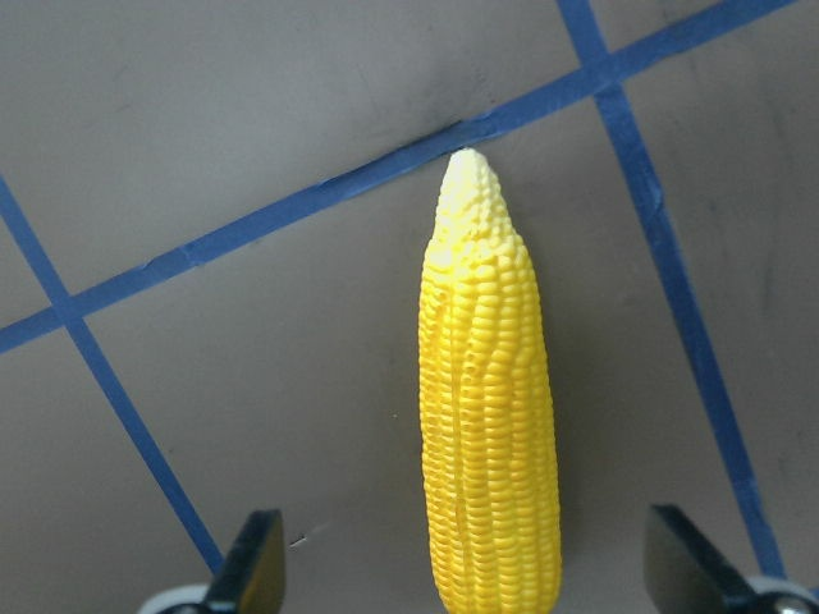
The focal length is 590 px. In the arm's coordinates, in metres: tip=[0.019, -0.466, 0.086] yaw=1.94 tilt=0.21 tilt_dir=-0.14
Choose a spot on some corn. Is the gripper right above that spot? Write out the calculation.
Corn: pixel (488, 429)
Spot straight below the gripper: (462, 437)
Gap right in the picture ≈ 0.008 m
Gap up in the picture ≈ 0.004 m
Picture right, in the arm's axes = (cos(yaw), sin(yaw)) = (cos(1.94), sin(1.94)) = (-0.361, 0.933)
Picture up, in the arm's axes = (-sin(yaw), cos(yaw)) = (-0.933, -0.361)
Move = gap right × picture right + gap up × picture up = 0.008 × (-0.361, 0.933) + 0.004 × (-0.933, -0.361) = (-0.007, 0.006) m
Goal = tip + move = (0.019, -0.466) + (-0.007, 0.006) = (0.012, -0.460) m
Distance to move = √((-0.007)² + 0.006²) = 0.009 m
Lined up (within 0.02 m)? 0.009 < 0.02, so yes
